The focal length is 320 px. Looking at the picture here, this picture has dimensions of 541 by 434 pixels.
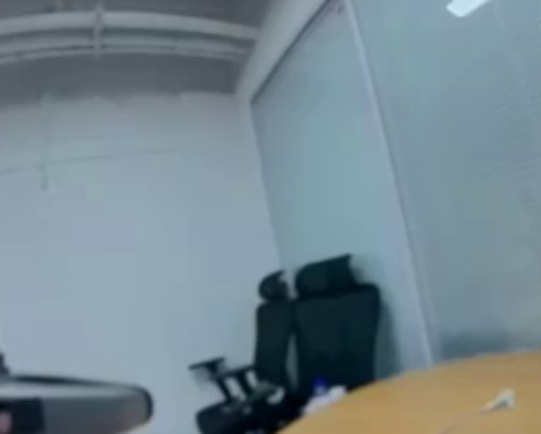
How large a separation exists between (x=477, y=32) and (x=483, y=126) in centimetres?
29.9

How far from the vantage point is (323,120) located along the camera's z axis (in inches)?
60.67

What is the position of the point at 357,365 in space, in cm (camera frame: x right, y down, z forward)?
(33.4, 60.1, 115.6)

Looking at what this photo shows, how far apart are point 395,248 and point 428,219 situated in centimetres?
20.2

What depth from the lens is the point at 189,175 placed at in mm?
2250

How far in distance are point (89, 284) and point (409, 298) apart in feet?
5.922

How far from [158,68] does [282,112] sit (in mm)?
1122

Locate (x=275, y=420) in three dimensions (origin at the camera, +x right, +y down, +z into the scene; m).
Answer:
(-0.031, 1.082, 1.512)

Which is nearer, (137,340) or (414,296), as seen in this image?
(414,296)

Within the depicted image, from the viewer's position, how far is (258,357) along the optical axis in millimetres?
1885

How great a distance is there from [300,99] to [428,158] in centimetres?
91.5

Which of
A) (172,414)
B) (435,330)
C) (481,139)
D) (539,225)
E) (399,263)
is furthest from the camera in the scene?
(172,414)

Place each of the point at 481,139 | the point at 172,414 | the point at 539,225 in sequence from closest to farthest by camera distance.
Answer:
the point at 539,225
the point at 481,139
the point at 172,414

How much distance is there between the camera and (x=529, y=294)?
2.139 feet

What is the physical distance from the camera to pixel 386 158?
45.44 inches

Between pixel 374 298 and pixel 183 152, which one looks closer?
pixel 374 298

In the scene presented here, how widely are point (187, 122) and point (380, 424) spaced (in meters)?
2.276

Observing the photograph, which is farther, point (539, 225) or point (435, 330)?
point (435, 330)

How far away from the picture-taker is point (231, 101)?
2.505m

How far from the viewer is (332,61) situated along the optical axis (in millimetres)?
1465

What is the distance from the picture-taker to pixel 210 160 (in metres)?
2.325

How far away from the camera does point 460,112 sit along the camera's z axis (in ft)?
2.847

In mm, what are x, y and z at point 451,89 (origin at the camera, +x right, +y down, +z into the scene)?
(527, -434, 894)
